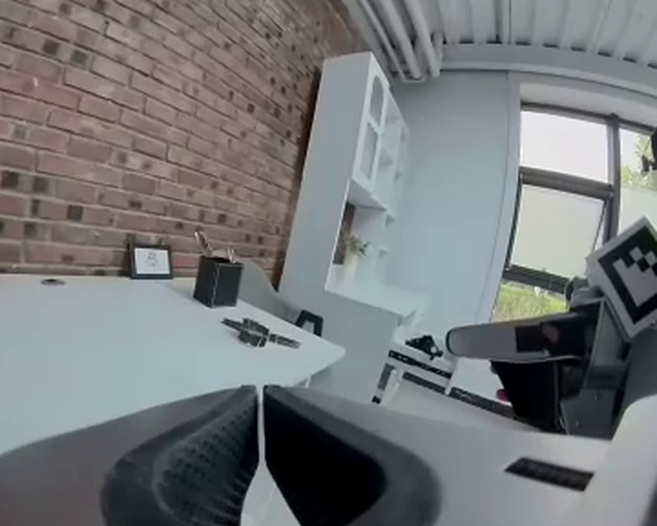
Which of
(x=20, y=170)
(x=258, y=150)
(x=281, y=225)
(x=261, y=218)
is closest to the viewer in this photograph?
(x=20, y=170)

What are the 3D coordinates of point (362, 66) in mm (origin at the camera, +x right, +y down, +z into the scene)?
(203, -924, 1178)

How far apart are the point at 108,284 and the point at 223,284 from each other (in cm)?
30.7

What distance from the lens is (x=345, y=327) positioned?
1.18 meters

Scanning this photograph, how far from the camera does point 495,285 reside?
209.2 centimetres

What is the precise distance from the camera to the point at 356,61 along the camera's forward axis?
1.19 meters

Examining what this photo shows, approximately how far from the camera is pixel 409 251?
90.23 inches

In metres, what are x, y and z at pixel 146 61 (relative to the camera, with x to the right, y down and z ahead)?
(-0.486, -0.594, 0.565)

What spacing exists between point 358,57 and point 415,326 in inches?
53.77

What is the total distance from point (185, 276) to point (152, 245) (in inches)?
7.60

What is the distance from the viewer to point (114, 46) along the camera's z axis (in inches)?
18.43

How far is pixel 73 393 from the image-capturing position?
207 mm

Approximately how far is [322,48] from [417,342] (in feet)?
5.13

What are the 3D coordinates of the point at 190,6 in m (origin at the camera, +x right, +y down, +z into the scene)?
(-0.393, -0.852, 0.621)

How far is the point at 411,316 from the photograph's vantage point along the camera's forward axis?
4.511 ft

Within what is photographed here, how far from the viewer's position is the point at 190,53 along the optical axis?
2.235 feet

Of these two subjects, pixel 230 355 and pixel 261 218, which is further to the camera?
pixel 261 218

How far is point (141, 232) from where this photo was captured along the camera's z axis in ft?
2.29

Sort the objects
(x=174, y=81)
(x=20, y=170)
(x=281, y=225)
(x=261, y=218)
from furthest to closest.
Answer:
(x=281, y=225) → (x=261, y=218) → (x=174, y=81) → (x=20, y=170)

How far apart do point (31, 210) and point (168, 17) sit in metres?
0.71

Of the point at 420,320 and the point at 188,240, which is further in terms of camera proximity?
the point at 420,320

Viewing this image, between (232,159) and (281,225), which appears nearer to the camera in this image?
(232,159)

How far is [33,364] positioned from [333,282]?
51.38 inches
